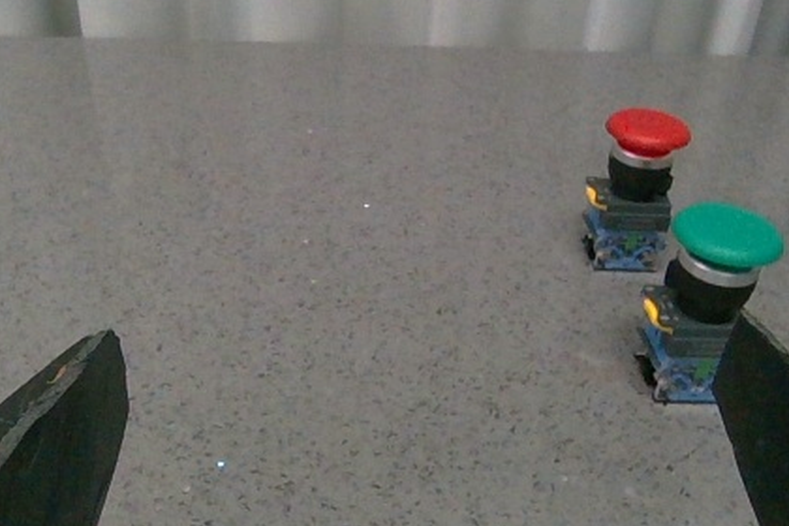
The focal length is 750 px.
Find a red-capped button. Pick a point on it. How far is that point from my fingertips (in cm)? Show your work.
Where the fingertips would meet: at (417, 327), depth ~ 10.2 cm
Red-capped button: at (645, 132), depth ~ 35.0 cm
Ahead = object depth - fingertip depth = 35.0 - 10.2 = 24.8 cm
Right of the fingertips ~ 13.2 cm
Down from the fingertips ~ -4.6 cm
Straight-line distance = sqrt(ahead**2 + right**2 + down**2) = sqrt(24.8**2 + 13.2**2 + (-4.6)**2) = 28.5 cm
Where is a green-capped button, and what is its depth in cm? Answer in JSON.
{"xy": [724, 235], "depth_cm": 27.0}
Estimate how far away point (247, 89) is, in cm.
59.6
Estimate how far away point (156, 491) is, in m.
0.259
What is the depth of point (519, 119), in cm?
54.7
